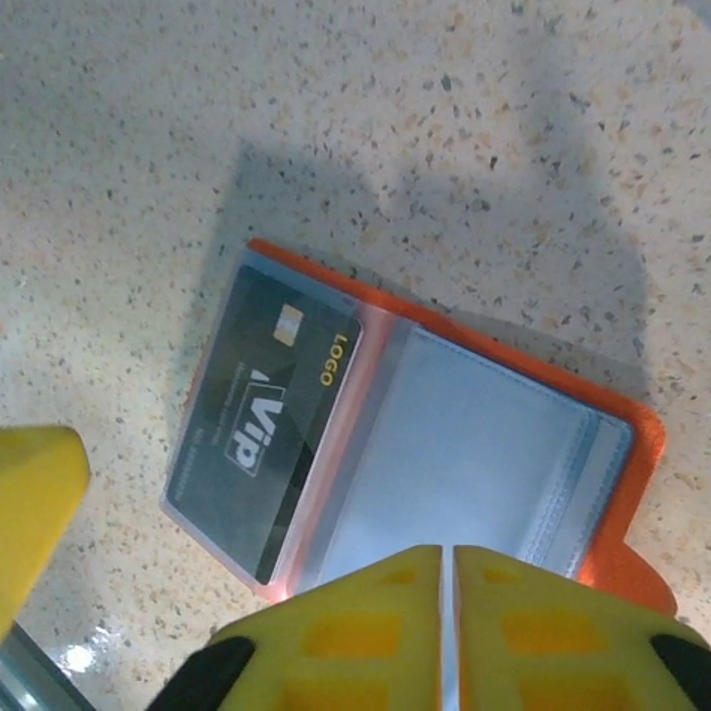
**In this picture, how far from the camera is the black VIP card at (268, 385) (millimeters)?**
177

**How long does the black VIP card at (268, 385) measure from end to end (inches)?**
3.5

